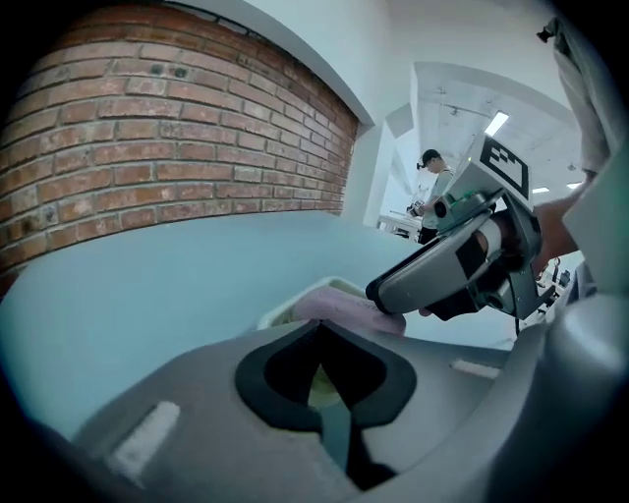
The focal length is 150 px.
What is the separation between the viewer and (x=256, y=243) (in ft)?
1.06

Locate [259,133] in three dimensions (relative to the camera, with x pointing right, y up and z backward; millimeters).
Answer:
(-206, 414, -435)

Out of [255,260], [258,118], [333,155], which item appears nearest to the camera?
[255,260]

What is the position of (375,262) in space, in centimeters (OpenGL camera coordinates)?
(14.3, -3.7, -34.2)

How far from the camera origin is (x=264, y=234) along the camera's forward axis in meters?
0.38

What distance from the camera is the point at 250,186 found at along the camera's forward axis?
49.7 centimetres

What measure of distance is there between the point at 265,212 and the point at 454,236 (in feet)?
2.05

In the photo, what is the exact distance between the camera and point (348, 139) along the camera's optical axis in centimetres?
87.5

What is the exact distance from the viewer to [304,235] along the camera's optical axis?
0.43 m

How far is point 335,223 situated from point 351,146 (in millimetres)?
706

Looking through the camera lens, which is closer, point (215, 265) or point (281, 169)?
point (215, 265)

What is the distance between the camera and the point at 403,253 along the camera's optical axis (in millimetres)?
435

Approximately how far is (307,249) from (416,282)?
27.9 cm

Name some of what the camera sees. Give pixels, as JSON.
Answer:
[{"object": "soap", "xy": [339, 309]}, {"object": "person", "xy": [429, 168]}, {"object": "brick wall", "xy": [148, 139]}]

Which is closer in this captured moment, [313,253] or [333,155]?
[313,253]

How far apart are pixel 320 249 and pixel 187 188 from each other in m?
0.42

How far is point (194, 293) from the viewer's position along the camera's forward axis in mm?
155

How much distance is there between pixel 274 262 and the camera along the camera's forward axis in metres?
0.27
